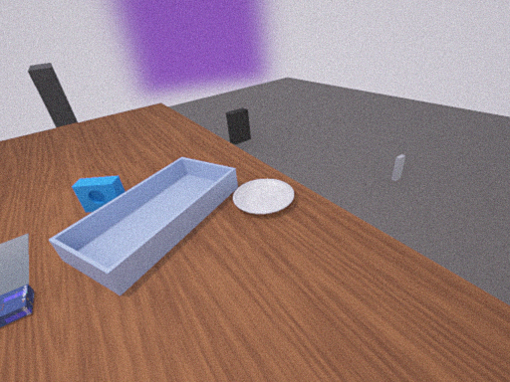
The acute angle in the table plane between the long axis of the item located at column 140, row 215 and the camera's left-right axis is 60 degrees.
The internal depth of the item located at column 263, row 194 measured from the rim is 16mm.
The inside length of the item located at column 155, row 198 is 350mm.
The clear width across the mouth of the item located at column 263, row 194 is 134mm.
